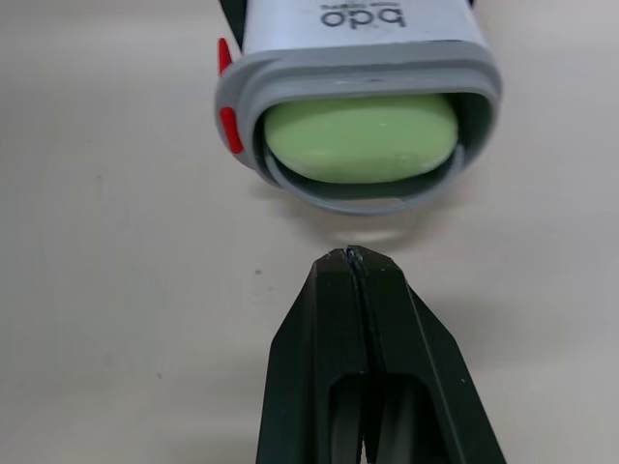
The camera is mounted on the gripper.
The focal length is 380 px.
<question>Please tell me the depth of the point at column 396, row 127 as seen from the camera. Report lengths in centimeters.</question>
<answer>8.8 centimeters</answer>
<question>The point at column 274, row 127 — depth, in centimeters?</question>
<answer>9.2 centimeters</answer>
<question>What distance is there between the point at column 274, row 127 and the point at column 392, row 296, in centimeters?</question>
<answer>5.0 centimeters</answer>
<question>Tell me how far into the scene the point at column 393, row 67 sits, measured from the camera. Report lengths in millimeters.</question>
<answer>86 millimeters</answer>
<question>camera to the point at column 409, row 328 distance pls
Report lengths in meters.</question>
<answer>0.063 meters</answer>
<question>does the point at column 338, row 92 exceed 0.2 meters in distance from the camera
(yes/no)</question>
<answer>no</answer>
